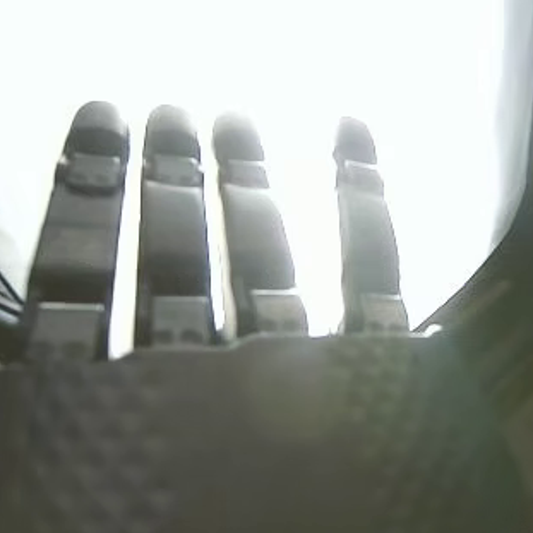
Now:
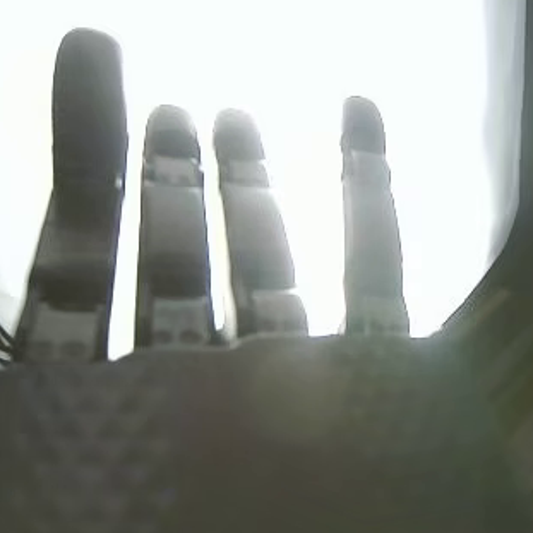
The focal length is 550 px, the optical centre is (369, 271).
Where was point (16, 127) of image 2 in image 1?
[23, 59]
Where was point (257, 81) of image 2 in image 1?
[272, 36]
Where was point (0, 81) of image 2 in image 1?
[10, 9]
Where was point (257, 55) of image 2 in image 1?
[273, 10]
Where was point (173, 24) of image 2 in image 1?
out of view
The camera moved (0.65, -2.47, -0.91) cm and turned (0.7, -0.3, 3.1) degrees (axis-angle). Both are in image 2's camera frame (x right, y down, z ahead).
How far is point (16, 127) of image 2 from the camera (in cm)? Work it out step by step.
Match in image 1: (23, 59)
Lens distortion: too large to triangulate
Estimated depth ≈ 35.9 cm
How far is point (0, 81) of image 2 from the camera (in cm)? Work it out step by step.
Match in image 1: (10, 9)
Lens distortion: too large to triangulate
Estimated depth ≈ 34.2 cm
